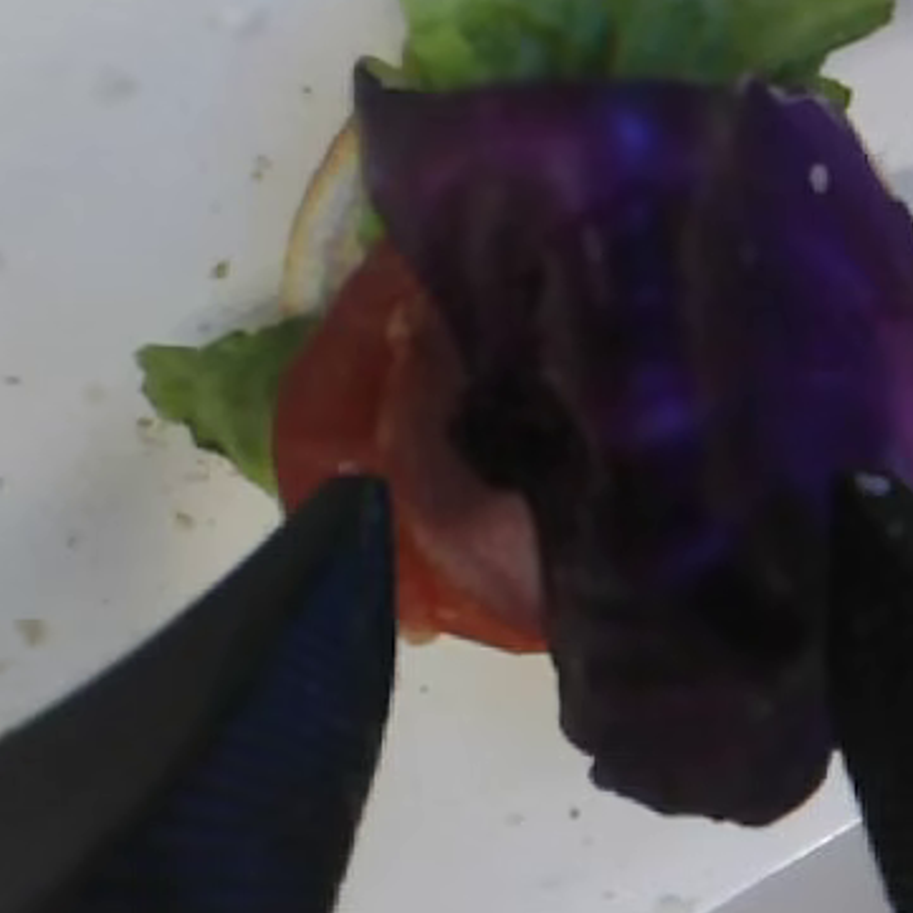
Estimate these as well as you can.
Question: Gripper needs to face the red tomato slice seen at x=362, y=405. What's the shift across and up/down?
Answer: Left: 2.9 cm, then up: 0.3 cm

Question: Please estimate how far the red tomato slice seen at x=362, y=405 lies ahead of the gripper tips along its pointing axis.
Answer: 2.8 cm

